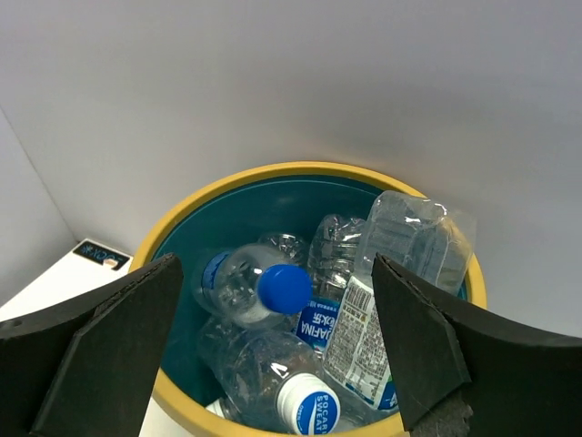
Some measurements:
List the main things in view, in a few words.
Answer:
gripper fingers, yellow-rimmed bin, plastic bottles, clear container
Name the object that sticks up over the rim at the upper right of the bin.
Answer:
clear plastic container
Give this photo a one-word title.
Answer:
Recycling
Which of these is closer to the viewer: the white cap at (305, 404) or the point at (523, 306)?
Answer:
The white cap at (305, 404)
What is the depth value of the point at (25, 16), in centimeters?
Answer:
39.2 cm
